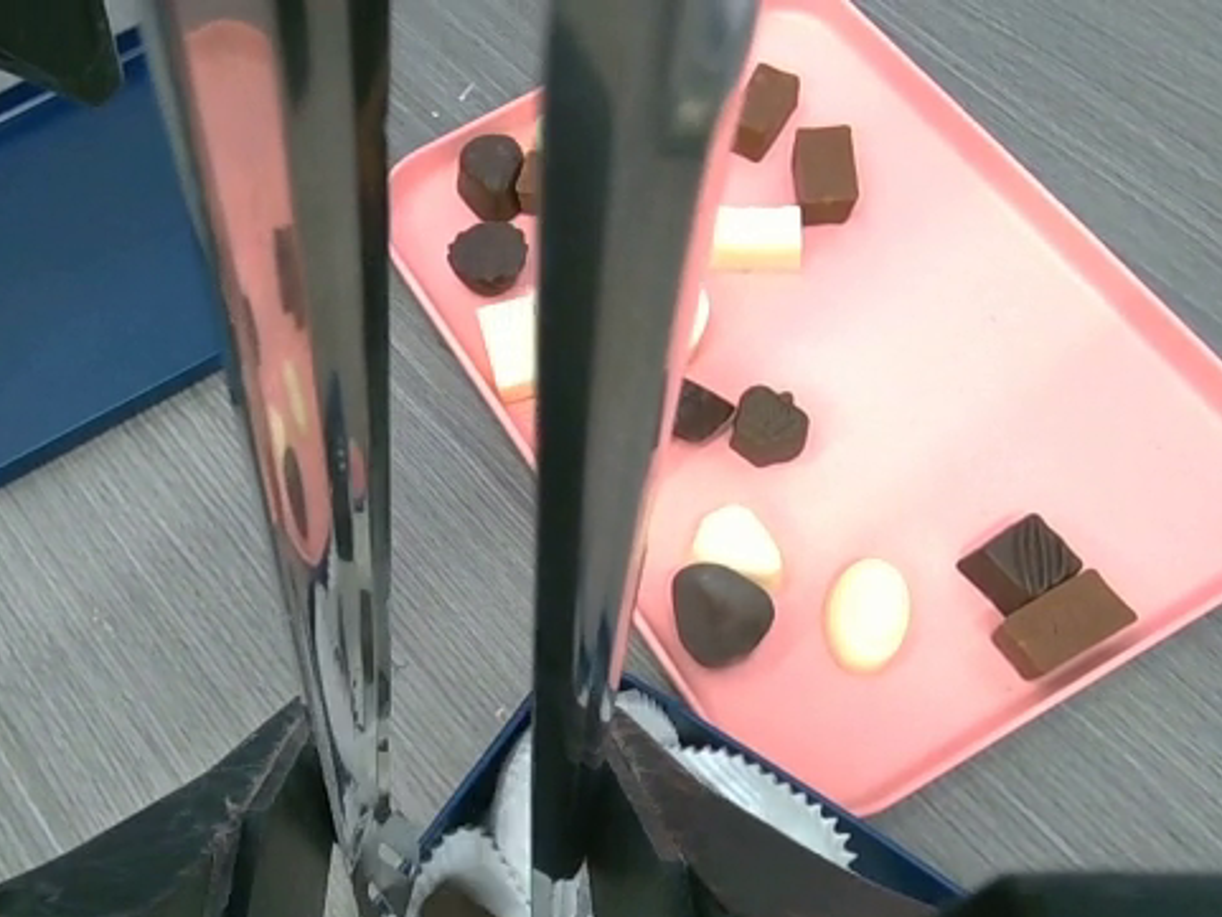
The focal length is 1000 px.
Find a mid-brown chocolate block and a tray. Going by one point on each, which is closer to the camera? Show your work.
Mid-brown chocolate block: pixel (1081, 610), depth ≈ 30.7 cm
Tray: pixel (979, 361), depth ≈ 35.6 cm
Depths: 30.7 < 35.6
Closer to the camera: mid-brown chocolate block
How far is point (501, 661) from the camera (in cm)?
33.8
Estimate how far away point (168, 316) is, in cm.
40.2
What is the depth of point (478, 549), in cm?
35.3
